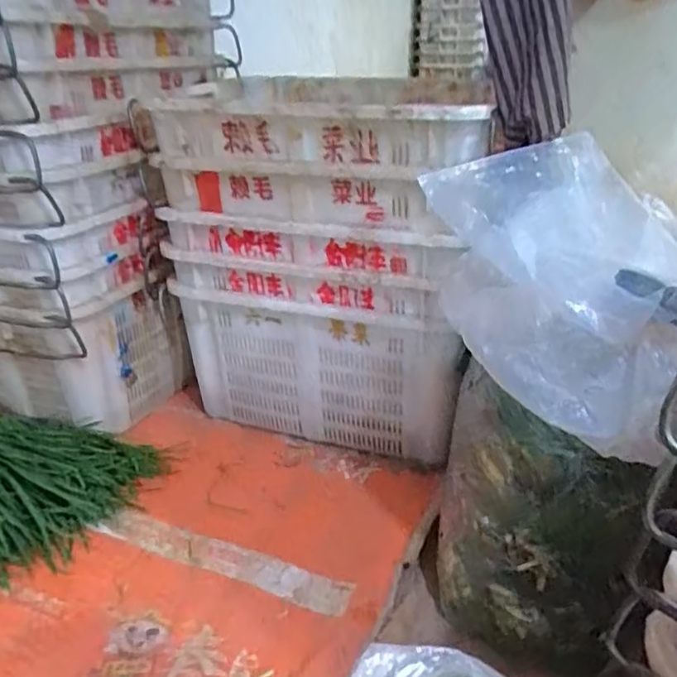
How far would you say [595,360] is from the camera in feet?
2.418

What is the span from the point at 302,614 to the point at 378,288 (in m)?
0.554

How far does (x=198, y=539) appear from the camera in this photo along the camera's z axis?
1.105m

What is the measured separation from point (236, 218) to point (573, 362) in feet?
2.249

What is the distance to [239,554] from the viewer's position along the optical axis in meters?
1.072

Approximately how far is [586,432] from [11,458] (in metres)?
1.006

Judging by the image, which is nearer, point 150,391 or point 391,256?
point 391,256

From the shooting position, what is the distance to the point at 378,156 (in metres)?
1.025

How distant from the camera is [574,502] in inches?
30.70

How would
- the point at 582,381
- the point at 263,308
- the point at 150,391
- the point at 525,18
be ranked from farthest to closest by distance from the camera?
the point at 150,391 > the point at 263,308 > the point at 525,18 > the point at 582,381

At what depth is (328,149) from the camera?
1.048 meters

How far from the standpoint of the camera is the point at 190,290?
1262 millimetres

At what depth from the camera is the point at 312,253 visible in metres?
1.140

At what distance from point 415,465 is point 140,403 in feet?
2.109

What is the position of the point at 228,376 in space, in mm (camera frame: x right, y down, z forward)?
(-243, 85, 1387)

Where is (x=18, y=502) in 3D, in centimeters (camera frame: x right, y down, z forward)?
(-56.7, 29.1, 111.9)

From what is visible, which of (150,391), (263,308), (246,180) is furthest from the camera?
(150,391)

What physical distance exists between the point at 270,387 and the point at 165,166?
1.616 ft

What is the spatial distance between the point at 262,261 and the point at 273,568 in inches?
22.19

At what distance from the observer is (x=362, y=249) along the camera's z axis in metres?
1.109

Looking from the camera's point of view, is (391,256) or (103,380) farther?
(103,380)

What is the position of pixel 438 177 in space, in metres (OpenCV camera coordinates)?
(0.139, -0.225, 0.881)

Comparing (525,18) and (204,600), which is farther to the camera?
(204,600)
